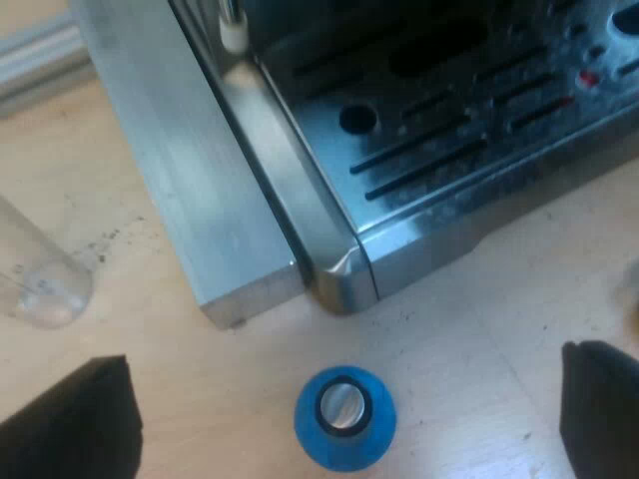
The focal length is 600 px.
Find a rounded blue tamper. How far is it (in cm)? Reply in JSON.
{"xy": [344, 409], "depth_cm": 24.3}
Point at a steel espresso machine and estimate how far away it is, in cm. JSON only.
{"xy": [333, 147], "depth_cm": 29.3}
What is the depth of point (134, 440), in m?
0.119
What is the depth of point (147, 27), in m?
0.332
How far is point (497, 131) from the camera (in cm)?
29.2
